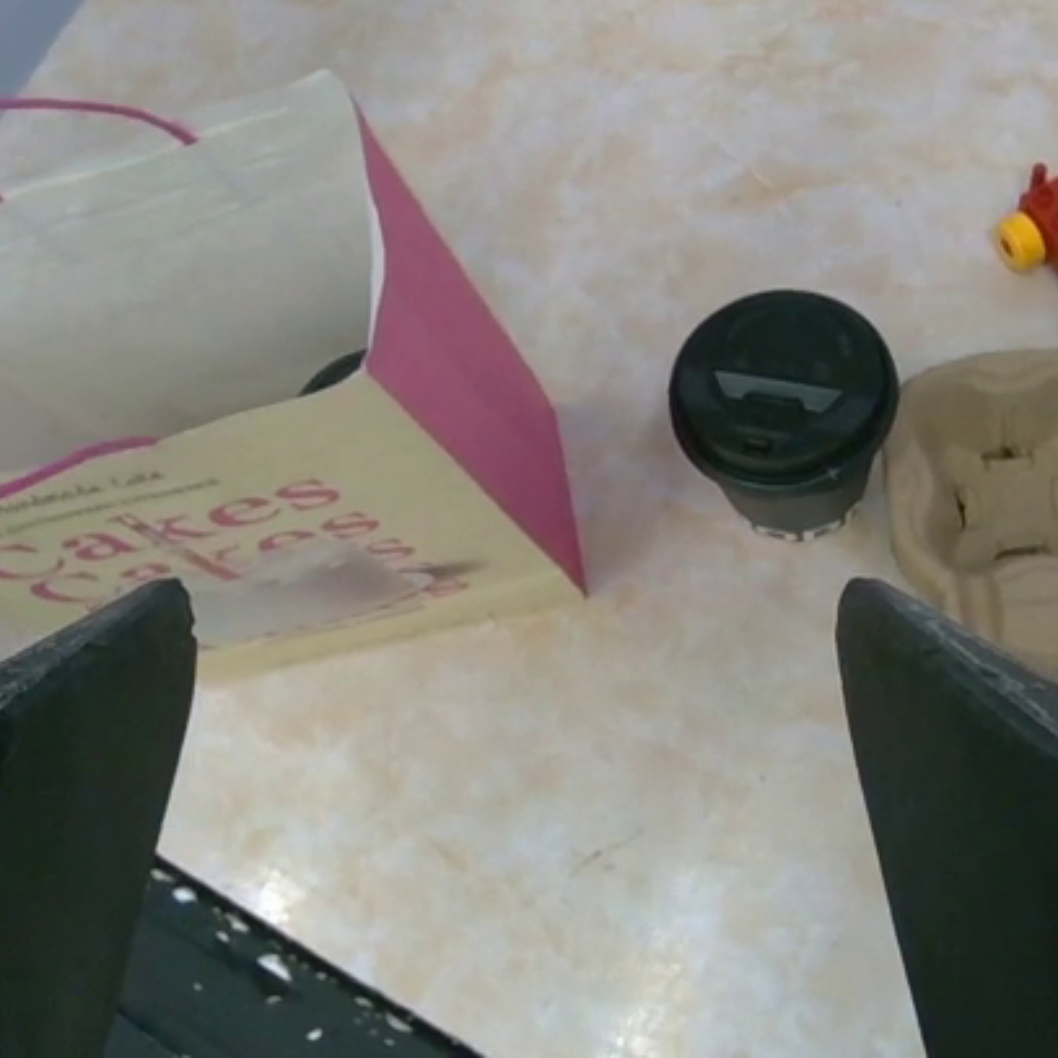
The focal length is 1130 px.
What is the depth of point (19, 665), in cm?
10.9
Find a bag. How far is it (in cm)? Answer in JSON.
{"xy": [81, 325], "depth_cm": 45.4}
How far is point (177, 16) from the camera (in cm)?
81.4
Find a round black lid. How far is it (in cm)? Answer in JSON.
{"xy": [784, 369], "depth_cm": 44.4}
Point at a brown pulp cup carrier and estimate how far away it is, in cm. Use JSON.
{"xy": [1028, 460], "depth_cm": 48.6}
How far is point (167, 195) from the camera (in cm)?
39.5
